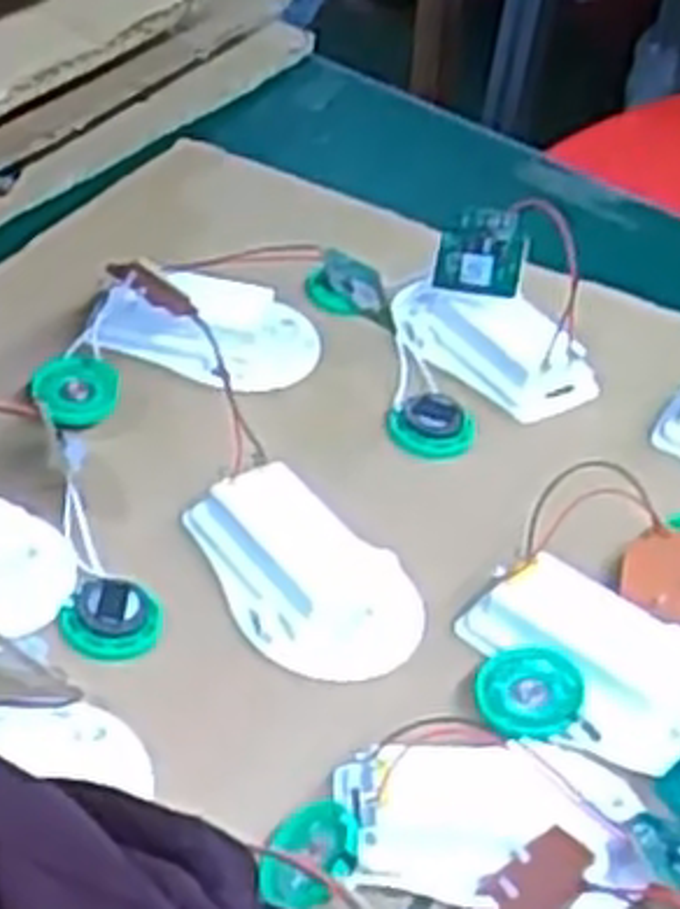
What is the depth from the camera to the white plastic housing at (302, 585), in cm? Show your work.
Edge pixels: (211, 485), (395, 670)
Real size parallel to the image plane ≈ 7.7 cm
Apparent size = √((395 - 211)² + (670 - 485)²) = 261 px
Focal length ≈ 1530 px
Depth = focal length · real size / apparent size = 1530 · 7.7 / 261 = 45.1 cm
